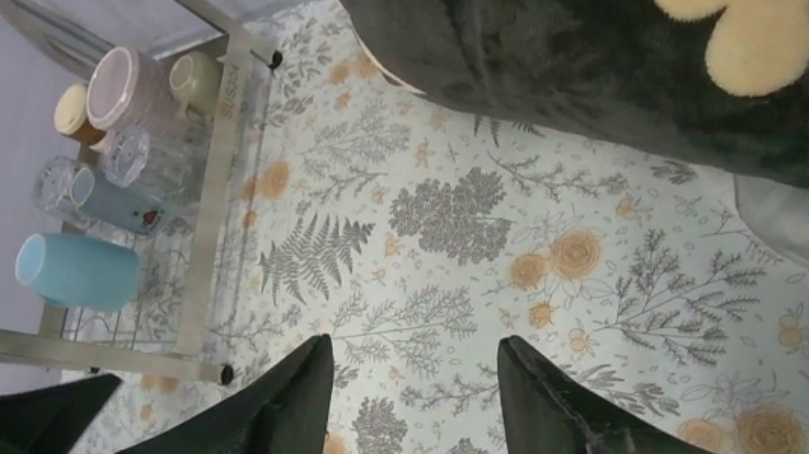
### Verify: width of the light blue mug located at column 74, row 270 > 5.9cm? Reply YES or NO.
YES

